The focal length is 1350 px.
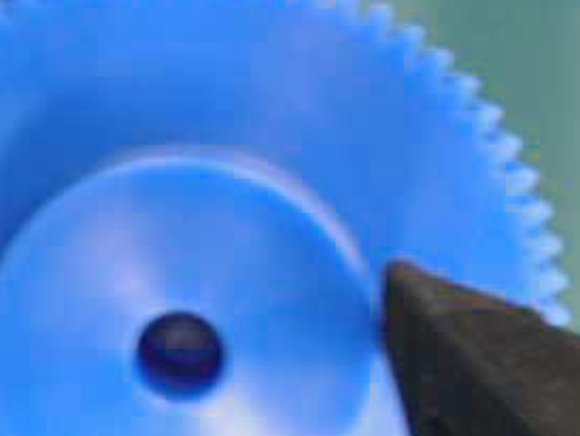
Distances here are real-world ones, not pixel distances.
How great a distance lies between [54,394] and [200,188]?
0.101 feet

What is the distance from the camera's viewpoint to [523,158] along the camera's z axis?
0.274m

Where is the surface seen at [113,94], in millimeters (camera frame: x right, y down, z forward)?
(-21, -15, 163)

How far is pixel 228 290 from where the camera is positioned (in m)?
0.160

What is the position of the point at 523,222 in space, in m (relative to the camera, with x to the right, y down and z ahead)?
(0.029, 0.001, 0.170)

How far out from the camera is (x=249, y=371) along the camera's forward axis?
16.2 cm

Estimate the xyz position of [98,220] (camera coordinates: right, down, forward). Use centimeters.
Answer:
(-2.2, 0.0, 15.7)

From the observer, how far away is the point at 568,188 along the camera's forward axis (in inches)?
10.82

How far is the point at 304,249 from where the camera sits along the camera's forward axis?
0.159 m

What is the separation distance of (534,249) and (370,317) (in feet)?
0.078

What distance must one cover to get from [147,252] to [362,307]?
0.026m

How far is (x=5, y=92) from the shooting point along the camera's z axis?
16.4 centimetres

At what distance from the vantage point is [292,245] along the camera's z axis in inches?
6.26

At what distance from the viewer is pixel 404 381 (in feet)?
0.503

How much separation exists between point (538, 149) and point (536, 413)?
0.169 m

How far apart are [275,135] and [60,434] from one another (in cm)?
4.5

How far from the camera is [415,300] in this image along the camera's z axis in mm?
147

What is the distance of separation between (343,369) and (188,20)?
46mm
